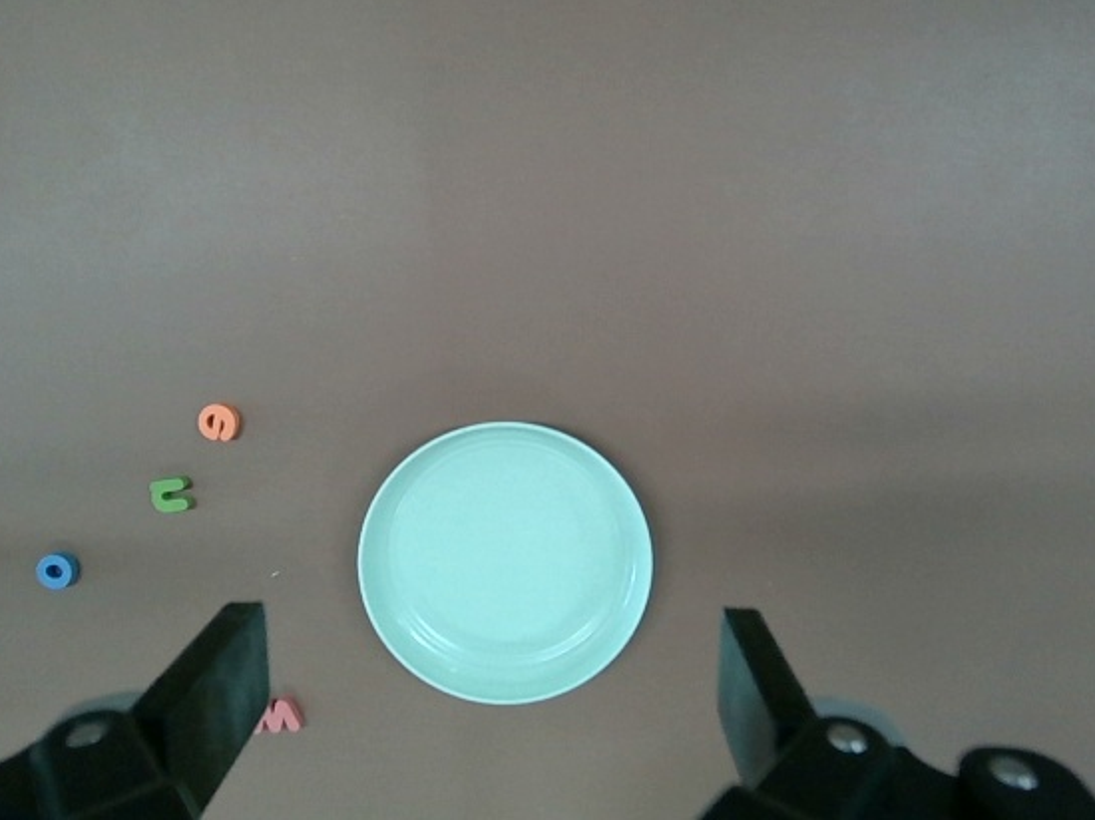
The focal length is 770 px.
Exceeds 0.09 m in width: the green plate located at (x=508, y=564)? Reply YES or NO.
YES
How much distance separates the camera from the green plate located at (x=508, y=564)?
Relative to the camera, the green plate located at (x=508, y=564) sits at a depth of 0.535 m.
